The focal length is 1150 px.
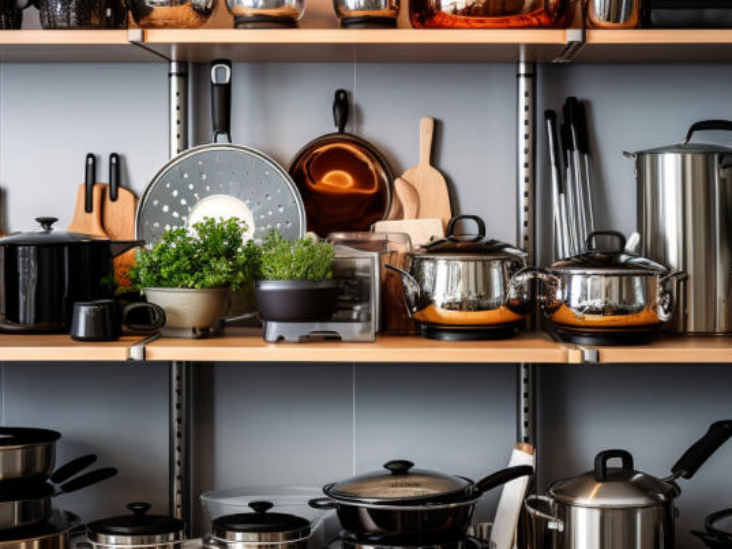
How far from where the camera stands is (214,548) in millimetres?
2153

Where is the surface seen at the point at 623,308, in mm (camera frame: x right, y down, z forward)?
(474, 63, 2106)

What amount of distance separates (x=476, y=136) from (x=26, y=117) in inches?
38.8

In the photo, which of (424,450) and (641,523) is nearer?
(641,523)

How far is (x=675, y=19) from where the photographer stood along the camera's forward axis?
7.16 feet

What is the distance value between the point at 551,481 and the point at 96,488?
3.29ft

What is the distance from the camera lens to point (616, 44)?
2.16m

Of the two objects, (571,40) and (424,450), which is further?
(424,450)

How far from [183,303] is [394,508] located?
0.56 meters

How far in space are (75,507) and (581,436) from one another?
1121mm

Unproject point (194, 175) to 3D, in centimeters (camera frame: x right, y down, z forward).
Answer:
(-37, -21, 248)

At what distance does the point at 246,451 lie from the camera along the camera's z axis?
255cm

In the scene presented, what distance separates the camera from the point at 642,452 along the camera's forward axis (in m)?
2.50

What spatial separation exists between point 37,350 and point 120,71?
717 millimetres

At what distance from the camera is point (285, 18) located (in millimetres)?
2229

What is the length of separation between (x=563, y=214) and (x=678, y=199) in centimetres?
27

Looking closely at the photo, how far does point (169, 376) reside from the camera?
2540 millimetres

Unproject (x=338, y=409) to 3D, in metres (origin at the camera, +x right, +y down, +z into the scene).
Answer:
(-0.06, 0.30, 2.54)

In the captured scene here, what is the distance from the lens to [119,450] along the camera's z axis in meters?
2.58

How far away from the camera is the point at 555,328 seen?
2.25 metres

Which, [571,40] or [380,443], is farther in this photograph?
[380,443]
